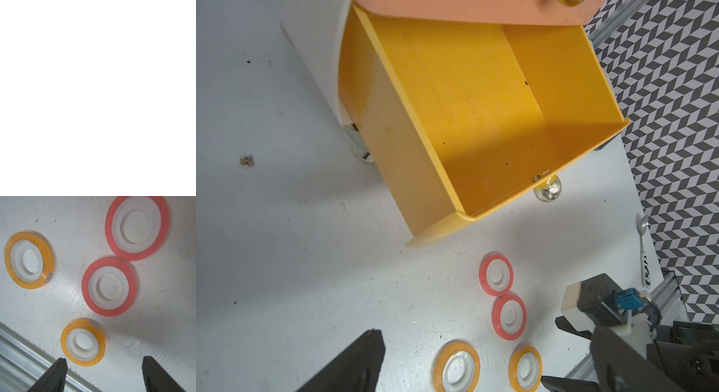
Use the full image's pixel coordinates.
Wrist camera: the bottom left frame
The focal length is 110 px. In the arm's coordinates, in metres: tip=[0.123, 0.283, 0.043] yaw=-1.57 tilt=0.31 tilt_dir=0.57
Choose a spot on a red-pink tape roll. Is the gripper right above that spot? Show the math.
Red-pink tape roll: at (109, 286)
Going straight down, the gripper lands at: (104, 341)
Error right in the picture ~ 0.003 m
Error up in the picture ~ 0.057 m
Picture right, in the arm's axes = (cos(yaw), sin(yaw)) = (cos(-1.57), sin(-1.57)) = (0.001, -1.000)
Picture up, in the arm's axes = (-sin(yaw), cos(yaw)) = (1.000, 0.001)
Move = error right * picture right + error up * picture up = 0.003 * (0.001, -1.000) + 0.057 * (1.000, 0.001) = (0.057, -0.003) m
New position = tip + move = (0.123, 0.283) + (0.057, -0.003) = (0.180, 0.280) m
Length of the move = sqrt(0.057**2 + (-0.003)**2) = 0.057 m
Lined up (within 0.02 m)? 0.057 >= 0.02, so no
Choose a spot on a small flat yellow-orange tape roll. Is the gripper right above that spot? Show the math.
Small flat yellow-orange tape roll: at (82, 342)
Going straight down, the gripper lands at: (104, 341)
Error right in the picture ~ -0.027 m
Error up in the picture ~ -0.008 m
Picture right, in the arm's axes = (cos(yaw), sin(yaw)) = (cos(-1.57), sin(-1.57)) = (0.001, -1.000)
Picture up, in the arm's axes = (-sin(yaw), cos(yaw)) = (1.000, 0.001)
Move = error right * picture right + error up * picture up = -0.027 * (0.001, -1.000) + (-0.008) * (1.000, 0.001) = (-0.008, 0.027) m
New position = tip + move = (0.123, 0.283) + (-0.008, 0.027) = (0.115, 0.310) m
Length of the move = sqrt((-0.008)**2 + 0.027**2) = 0.028 m
Lined up (within 0.02 m)? 0.028 >= 0.02, so no
